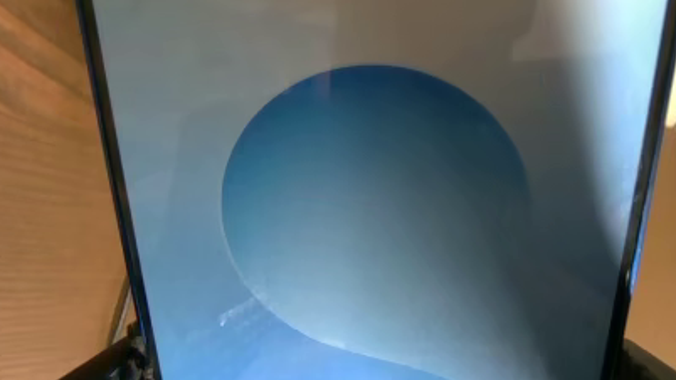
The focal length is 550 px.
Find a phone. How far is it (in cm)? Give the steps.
Location: (380, 39)
Edges: (110, 174), (651, 174)
Size in the image = 651 - 110 = 541 px
Physical size ≈ 7.4 cm
Distance = focal length * physical size / size in the image = 550 * 7.4 / 541 = 7.5 cm
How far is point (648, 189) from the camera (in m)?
0.075
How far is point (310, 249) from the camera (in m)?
0.078
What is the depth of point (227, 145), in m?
0.073
